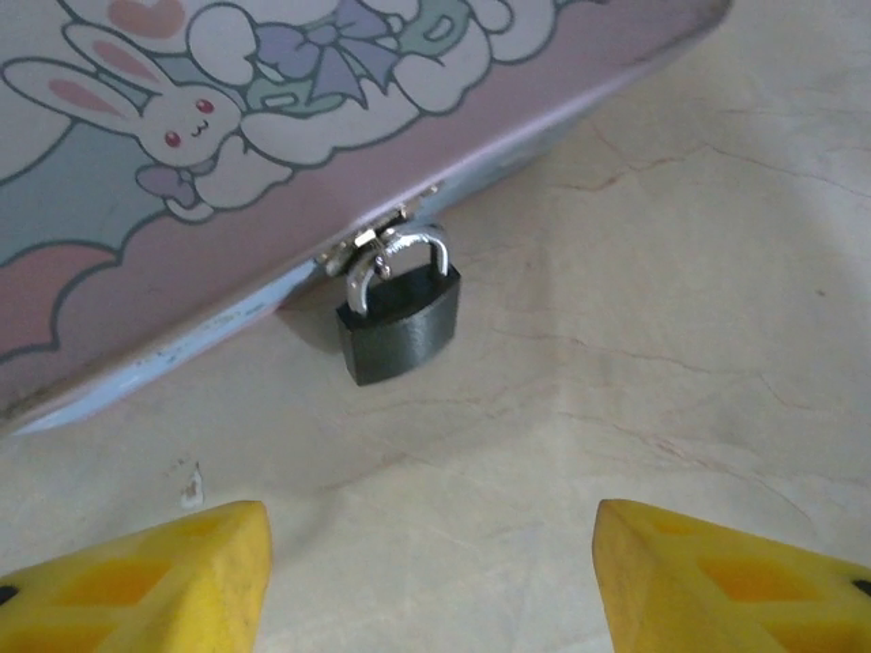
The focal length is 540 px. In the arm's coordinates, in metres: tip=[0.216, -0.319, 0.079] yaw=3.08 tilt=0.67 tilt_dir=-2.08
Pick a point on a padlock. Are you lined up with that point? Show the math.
Padlock: pixel (398, 316)
Spot straight below the gripper: (361, 483)
Gap right in the picture ~ 0.002 m
Gap up in the picture ~ 0.042 m
Picture right, in the arm's axes = (cos(yaw), sin(yaw)) = (cos(3.08), sin(3.08)) = (-0.998, 0.062)
Picture up, in the arm's axes = (-sin(yaw), cos(yaw)) = (-0.062, -0.998)
Move = gap right * picture right + gap up * picture up = 0.002 * (-0.998, 0.062) + 0.042 * (-0.062, -0.998) = (-0.005, -0.042) m
Target = tip + move = (0.216, -0.319) + (-0.005, -0.042) = (0.211, -0.361) m
Length of the move = sqrt((-0.005)**2 + (-0.042)**2) = 0.042 m
Lined up (within 0.02 m)? 0.042 >= 0.02, so no
